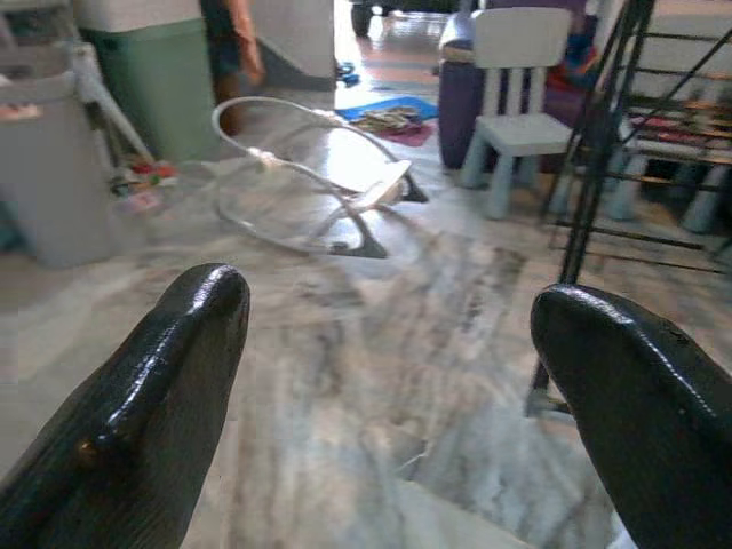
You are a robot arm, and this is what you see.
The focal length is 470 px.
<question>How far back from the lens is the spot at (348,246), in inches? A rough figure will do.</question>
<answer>53 in</answer>
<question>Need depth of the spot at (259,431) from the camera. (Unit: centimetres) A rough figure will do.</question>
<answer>91 cm</answer>
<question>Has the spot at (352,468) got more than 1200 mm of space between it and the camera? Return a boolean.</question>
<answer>false</answer>
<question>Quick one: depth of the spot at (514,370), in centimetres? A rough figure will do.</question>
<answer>105 cm</answer>
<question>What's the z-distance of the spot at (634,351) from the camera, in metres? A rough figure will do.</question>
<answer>0.07 m</answer>
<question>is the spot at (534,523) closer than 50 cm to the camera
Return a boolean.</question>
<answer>false</answer>
